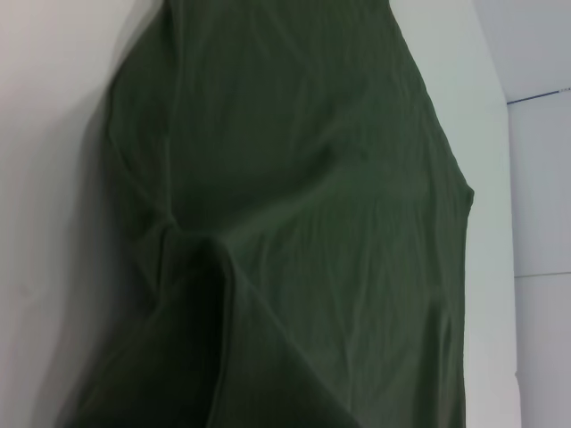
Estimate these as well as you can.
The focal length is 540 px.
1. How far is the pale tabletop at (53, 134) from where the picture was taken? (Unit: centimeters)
Depth: 19.3 centimeters.
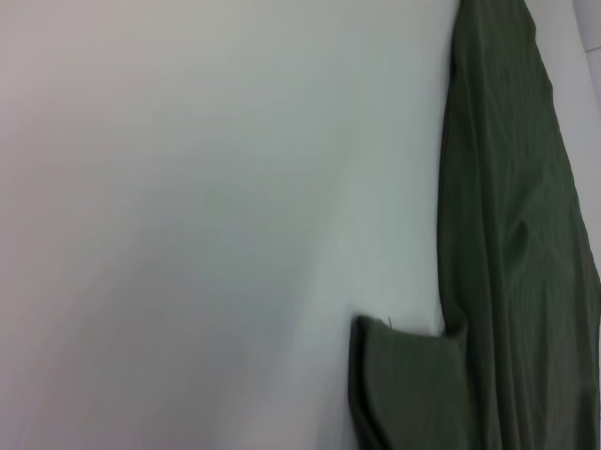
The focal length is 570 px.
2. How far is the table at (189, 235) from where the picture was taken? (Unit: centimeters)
Depth: 13.9 centimeters.
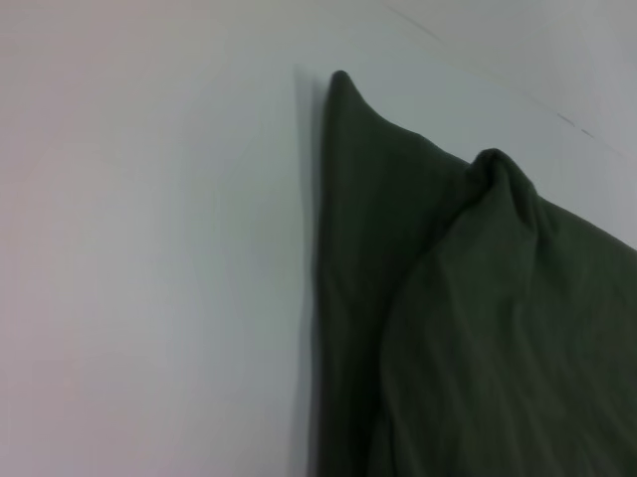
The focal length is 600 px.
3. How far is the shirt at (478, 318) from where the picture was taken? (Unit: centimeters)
Depth: 27.7 centimeters.
